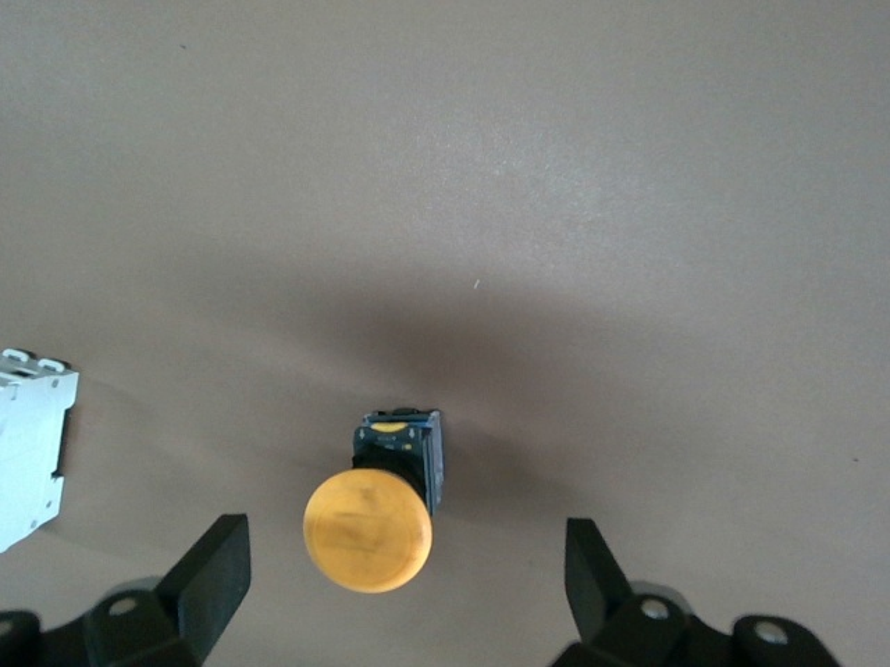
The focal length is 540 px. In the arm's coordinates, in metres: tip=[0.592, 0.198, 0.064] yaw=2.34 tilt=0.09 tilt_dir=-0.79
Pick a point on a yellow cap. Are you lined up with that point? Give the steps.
Yellow cap: at (366, 521)
Spot straight below the gripper: (413, 531)
Gap right in the image ≈ -0.011 m
Gap up in the image ≈ 0.008 m
Image right, in the arm's axes = (cos(yaw), sin(yaw)) = (cos(2.34), sin(2.34)) = (-0.696, 0.718)
Image up, in the arm's axes = (-sin(yaw), cos(yaw)) = (-0.718, -0.696)
Move = gap right · image right + gap up · image up = -0.011 · (-0.696, 0.718) + 0.008 · (-0.718, -0.696) = (0.002, -0.013) m
Target = tip + move = (0.592, 0.198) + (0.002, -0.013) = (0.594, 0.185) m
Distance to move = √(0.002² + (-0.013)²) = 0.013 m
Lined up (within 0.02 m)? 0.013 < 0.02, so yes
